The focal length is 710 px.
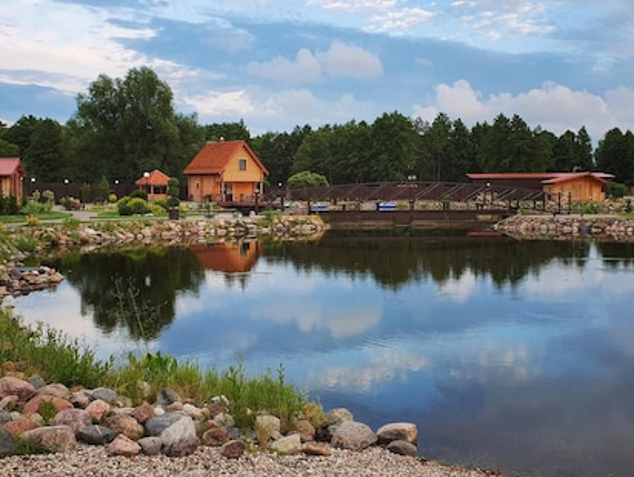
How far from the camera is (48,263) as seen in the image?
76.3 ft

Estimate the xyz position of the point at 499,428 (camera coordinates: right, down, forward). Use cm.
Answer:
(215, 224, 835)

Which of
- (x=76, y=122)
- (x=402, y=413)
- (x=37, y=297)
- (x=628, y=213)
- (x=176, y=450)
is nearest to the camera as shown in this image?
(x=176, y=450)

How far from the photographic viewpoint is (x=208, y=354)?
11901 mm

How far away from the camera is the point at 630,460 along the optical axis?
291 inches

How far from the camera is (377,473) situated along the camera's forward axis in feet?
21.0

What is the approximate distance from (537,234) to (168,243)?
19677 mm

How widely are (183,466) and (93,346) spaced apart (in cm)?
683

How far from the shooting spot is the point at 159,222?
112ft

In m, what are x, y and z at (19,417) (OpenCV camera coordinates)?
(-2.54, 1.53, 6.23)

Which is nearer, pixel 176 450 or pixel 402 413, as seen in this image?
pixel 176 450

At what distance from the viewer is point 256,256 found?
26.5 m

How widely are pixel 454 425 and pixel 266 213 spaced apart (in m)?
32.2

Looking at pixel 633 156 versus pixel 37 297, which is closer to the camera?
pixel 37 297

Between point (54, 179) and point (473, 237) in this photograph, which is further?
point (54, 179)

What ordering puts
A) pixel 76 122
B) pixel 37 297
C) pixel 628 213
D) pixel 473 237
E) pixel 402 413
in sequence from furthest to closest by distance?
pixel 76 122, pixel 628 213, pixel 473 237, pixel 37 297, pixel 402 413

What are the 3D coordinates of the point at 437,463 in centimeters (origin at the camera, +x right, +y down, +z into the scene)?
(122, 228, 717)

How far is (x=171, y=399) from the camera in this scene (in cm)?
801

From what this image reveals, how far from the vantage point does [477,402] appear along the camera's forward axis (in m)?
9.30

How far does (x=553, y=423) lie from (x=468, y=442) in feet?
4.26

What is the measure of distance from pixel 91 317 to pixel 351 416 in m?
8.29

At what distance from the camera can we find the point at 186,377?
347 inches

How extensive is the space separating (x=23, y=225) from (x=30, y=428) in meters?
24.8
